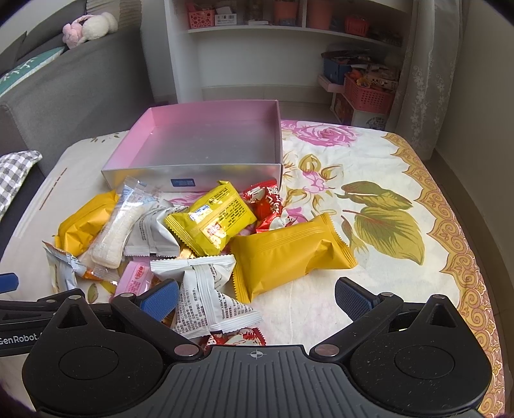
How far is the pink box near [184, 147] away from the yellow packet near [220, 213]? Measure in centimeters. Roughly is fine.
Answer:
approx. 20 centimeters
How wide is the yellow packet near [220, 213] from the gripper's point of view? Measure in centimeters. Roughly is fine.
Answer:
approx. 5 centimeters
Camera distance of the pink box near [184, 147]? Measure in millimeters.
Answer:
approx. 373 millimeters
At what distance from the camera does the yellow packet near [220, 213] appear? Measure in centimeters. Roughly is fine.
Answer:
approx. 24 centimeters
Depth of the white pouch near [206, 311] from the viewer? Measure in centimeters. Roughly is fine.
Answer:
approx. 17 centimeters
